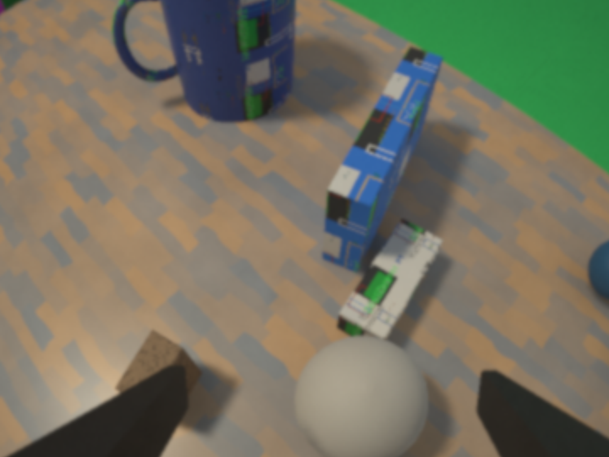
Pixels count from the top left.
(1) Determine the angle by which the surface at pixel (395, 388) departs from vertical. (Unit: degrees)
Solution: ~69 deg
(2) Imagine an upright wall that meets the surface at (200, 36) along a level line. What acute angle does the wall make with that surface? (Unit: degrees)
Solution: ~1 deg
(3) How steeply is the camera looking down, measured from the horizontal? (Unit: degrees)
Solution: ~59 deg
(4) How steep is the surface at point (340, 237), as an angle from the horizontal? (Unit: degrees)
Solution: ~90 deg
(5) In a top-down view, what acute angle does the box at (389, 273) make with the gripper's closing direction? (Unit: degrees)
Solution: ~59 deg
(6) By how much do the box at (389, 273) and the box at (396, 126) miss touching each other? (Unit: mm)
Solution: ~8 millimetres
